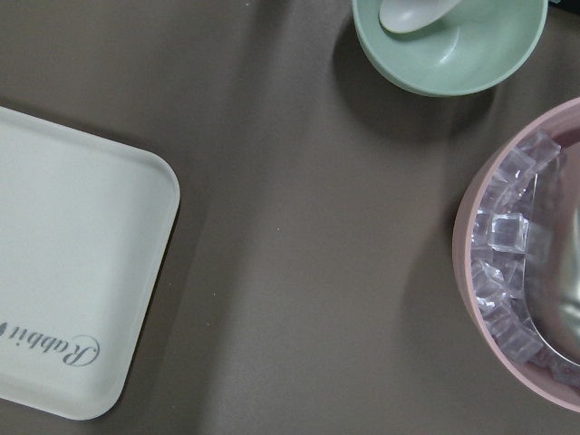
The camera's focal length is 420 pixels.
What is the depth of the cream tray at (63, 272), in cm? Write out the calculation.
True span ≈ 22.7 cm
Edge pixels: (15, 402), (96, 136)
Span in the image = √((96 − 15)² + (402 − 136)²) = 278 px
Depth = focal length × true span ÷ span in the image = 420 × 22.7 ÷ 278 = 34.3 cm
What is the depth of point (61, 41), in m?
0.342
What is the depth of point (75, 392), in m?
0.345
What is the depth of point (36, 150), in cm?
34.2
